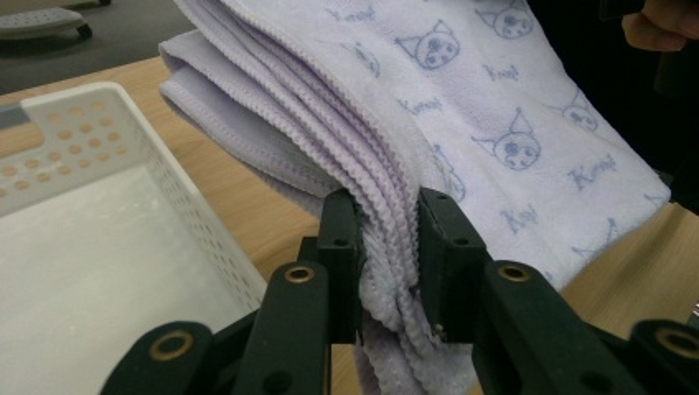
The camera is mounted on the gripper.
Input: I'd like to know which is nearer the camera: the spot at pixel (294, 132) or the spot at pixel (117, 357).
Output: The spot at pixel (294, 132).
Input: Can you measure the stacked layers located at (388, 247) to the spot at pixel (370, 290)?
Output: About 12mm.
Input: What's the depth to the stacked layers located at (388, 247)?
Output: About 91mm.
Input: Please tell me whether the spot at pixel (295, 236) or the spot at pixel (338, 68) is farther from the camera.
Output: The spot at pixel (295, 236).
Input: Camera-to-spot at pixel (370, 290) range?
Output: About 86mm.
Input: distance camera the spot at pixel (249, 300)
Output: About 217mm.
